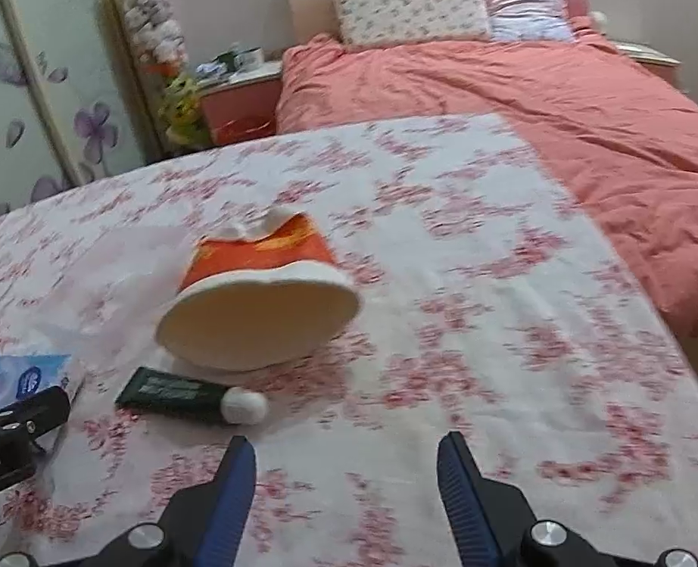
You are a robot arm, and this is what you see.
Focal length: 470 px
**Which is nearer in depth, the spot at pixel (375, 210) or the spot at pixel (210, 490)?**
It looks like the spot at pixel (210, 490) is nearer.

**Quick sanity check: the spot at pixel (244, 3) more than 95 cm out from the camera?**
yes

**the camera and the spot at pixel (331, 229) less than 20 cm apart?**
no

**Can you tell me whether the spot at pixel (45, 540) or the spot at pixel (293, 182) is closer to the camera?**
The spot at pixel (45, 540), it seems.

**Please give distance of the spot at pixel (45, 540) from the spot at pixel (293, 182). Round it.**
Roughly 29 cm in a straight line.

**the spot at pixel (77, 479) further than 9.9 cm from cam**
yes

